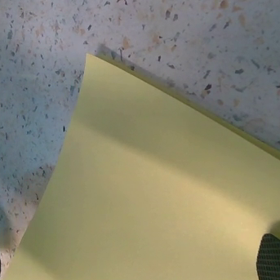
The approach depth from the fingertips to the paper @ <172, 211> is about 0.8 inches.
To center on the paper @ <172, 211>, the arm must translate right.
